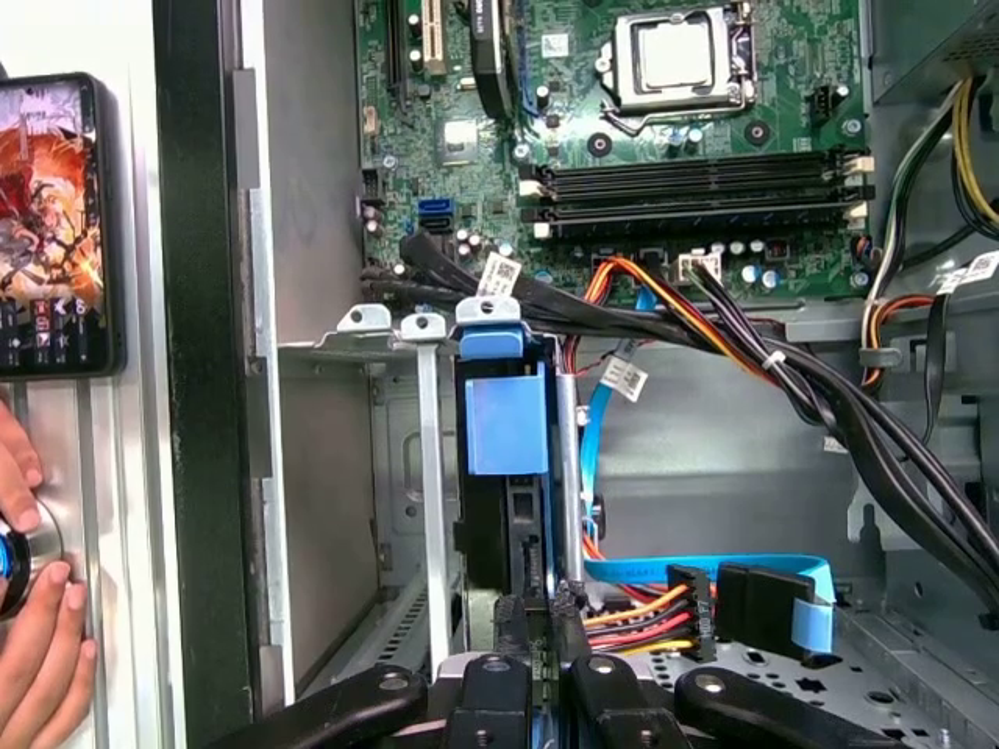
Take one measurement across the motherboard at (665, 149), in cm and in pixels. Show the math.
Real size ≈ 24.0 cm
Opposite edges: (362, 149), (865, 149)
Apparent size = 865 - 362 = 503 px
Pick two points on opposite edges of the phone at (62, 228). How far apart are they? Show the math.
Real size ≈ 16.7 cm
Opposite edges: (62, 75), (62, 378)
Apparent size = 378 - 75 = 303 px
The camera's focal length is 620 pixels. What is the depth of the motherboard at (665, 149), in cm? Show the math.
Depth = focal length * real size / apparent size = 620 * 24.0 / 503 = 29.6 cm
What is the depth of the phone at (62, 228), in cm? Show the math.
Depth = focal length * real size / apparent size = 620 * 16.7 / 303 = 34.2 cm
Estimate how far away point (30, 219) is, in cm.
33.9
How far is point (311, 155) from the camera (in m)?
0.254
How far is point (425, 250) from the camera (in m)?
0.259
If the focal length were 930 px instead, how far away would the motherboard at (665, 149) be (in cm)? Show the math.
Depth = focal length * real size / apparent size = 930 * 24.0 / 503 = 44.4 cm
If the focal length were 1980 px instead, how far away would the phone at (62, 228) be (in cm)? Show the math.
Depth = focal length * real size / apparent size = 1980 * 16.7 / 303 = 109.1 cm
